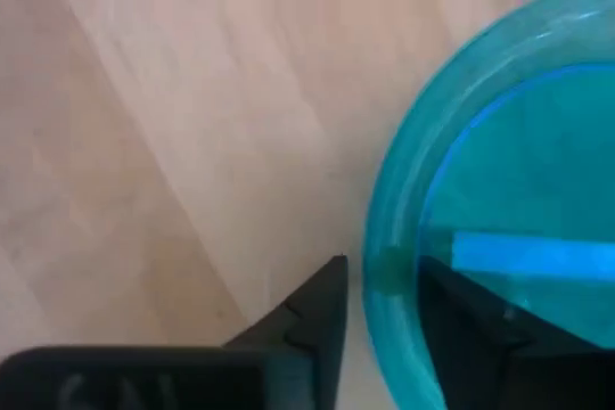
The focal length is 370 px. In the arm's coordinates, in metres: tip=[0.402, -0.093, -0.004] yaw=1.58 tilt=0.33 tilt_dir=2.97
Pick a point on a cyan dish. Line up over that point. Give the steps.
Cyan dish: at (571, 171)
Spot straight below the gripper: (379, 271)
Offset right in the picture ≈ 0.059 m
Offset up in the picture ≈ 0.030 m
Picture right, in the arm's axes = (cos(yaw), sin(yaw)) = (cos(1.58), sin(1.58)) = (-0.009, 1.000)
Picture up, in the arm's axes = (-sin(yaw), cos(yaw)) = (-1.000, -0.009)
Move = offset right × picture right + offset up × picture up = 0.059 × (-0.009, 1.000) + 0.030 × (-1.000, -0.009) = (-0.031, 0.059) m
Target = tip + move = (0.402, -0.093) + (-0.031, 0.059) = (0.371, -0.034) m
Length of the move = √((-0.031)² + 0.059²) = 0.067 m
Lined up before the move (within 0.02 m)? 0.067 ≥ 0.02, so no
